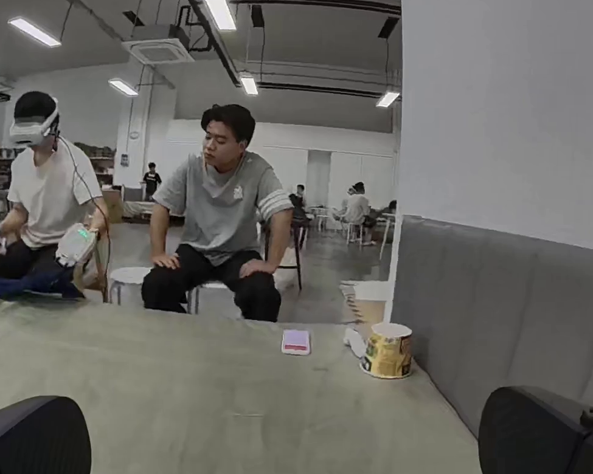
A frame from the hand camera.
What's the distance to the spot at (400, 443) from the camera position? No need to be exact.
0.5 meters.

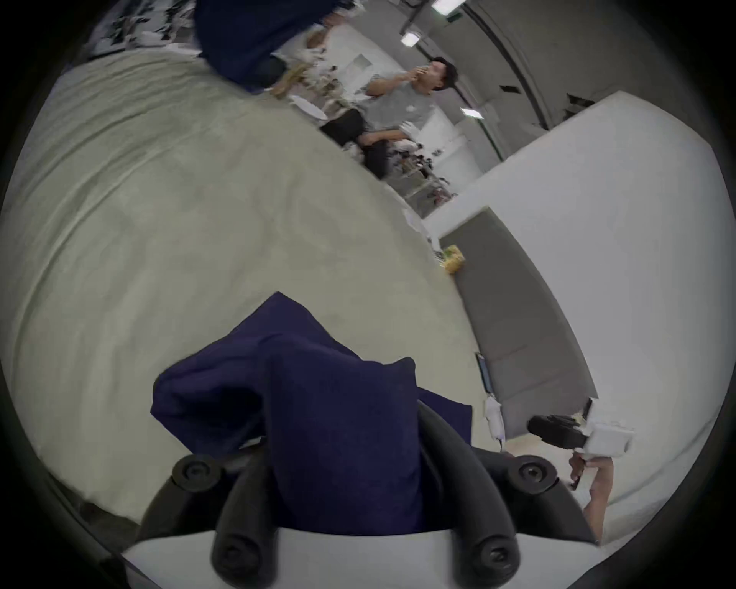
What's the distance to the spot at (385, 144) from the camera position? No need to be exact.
1.2 meters.

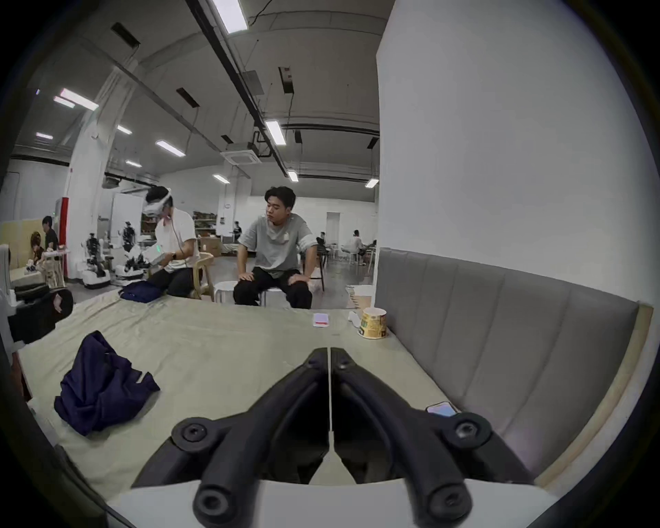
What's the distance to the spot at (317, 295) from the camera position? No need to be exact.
3.2 meters.

